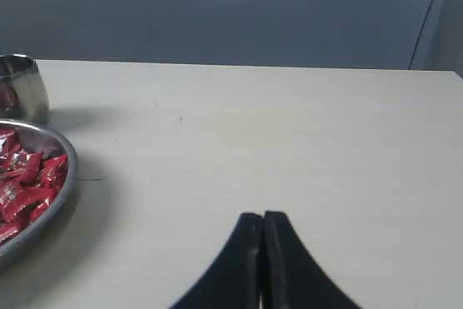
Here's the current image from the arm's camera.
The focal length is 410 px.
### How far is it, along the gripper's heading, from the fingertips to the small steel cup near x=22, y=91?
13.4 in

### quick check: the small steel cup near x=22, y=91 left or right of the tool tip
left

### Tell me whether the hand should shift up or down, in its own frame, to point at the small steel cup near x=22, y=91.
down

